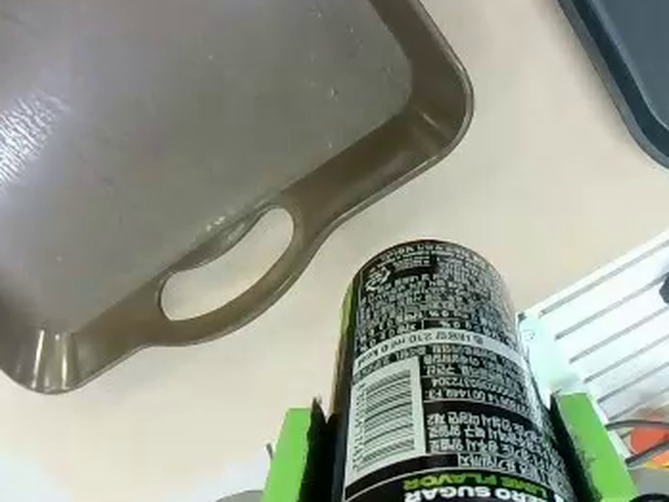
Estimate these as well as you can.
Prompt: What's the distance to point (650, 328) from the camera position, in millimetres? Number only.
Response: 540

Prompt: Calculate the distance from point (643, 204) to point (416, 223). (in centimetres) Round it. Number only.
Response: 11

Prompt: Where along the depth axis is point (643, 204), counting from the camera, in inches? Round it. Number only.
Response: 12

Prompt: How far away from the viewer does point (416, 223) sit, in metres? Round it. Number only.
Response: 0.32

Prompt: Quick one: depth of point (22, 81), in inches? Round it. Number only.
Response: 11

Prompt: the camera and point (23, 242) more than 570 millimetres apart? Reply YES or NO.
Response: NO.

